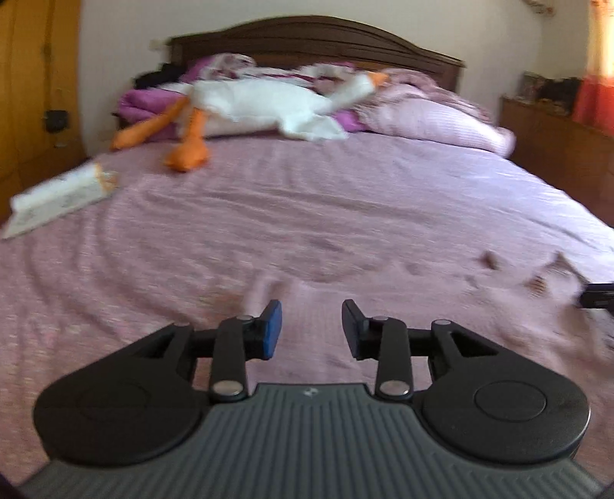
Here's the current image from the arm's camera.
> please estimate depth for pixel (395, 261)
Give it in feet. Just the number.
1.0
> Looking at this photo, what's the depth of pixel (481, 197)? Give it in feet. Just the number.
1.9
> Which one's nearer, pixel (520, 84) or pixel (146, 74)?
pixel (146, 74)
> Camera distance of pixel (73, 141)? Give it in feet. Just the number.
5.3
